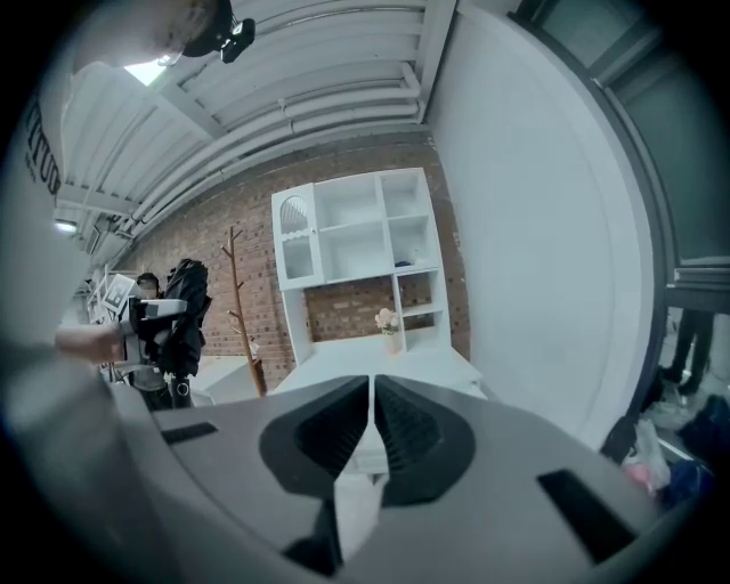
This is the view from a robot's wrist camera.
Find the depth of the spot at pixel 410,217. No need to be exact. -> 95cm.
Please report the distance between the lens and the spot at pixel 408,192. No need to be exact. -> The spot at pixel 408,192 sits about 116cm away.
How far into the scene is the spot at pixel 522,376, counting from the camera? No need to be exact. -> The spot at pixel 522,376 sits about 71cm away.
